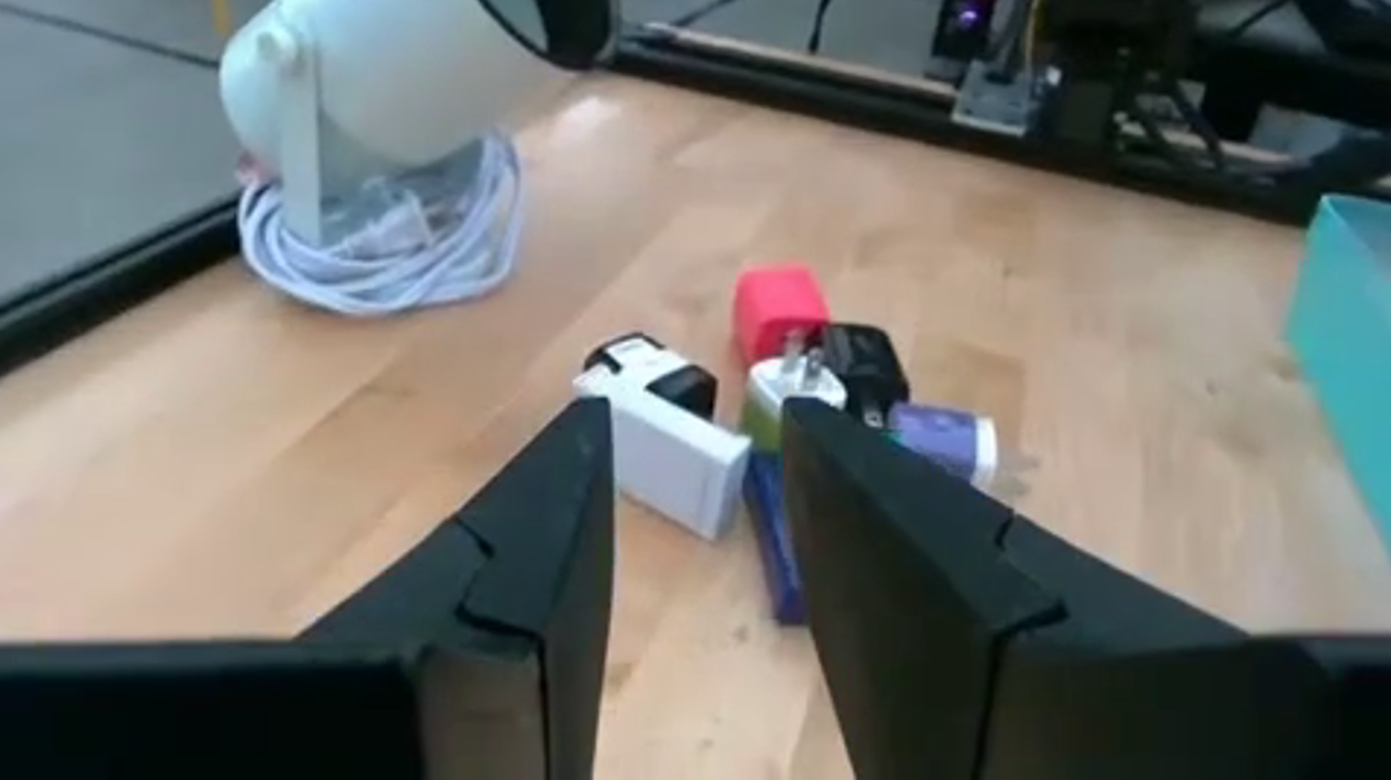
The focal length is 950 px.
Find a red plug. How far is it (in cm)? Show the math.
Location: (781, 308)
Edges: (734, 321), (818, 296)
Size in pixels = sqrt((818 - 734)^2 + (321 - 296)^2) = 88 px
Physical size: about 3.6 cm
Depth = focal length * physical size / size in pixels = 950 * 3.6 / 88 = 38.9 cm
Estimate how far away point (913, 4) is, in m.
4.344
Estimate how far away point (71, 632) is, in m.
0.255
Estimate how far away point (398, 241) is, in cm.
40.8
